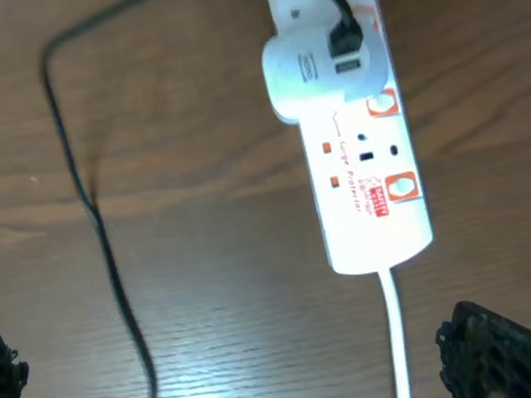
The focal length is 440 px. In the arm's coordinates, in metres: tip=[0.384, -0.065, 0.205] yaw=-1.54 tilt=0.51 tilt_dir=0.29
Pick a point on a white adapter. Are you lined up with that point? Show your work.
White adapter: pixel (333, 94)
Where the gripper would land: (254, 263)
Error right in the image: about 0.046 m
Error up in the image: about 0.102 m
Image right, in the arm's axes = (cos(yaw), sin(yaw)) = (cos(-1.54), sin(-1.54)) = (0.031, -1.000)
Image up, in the arm's axes = (-sin(yaw), cos(yaw)) = (1.000, 0.031)
Move = error right * image right + error up * image up = 0.046 * (0.031, -1.000) + 0.102 * (1.000, 0.031) = (0.103, -0.043) m
New position = tip + move = (0.384, -0.065) + (0.103, -0.043) = (0.487, -0.108) m
Distance to move = sqrt(0.103^2 + (-0.043)^2) = 0.112 m
Lined up (within 0.02 m)? 0.112 >= 0.02, so no
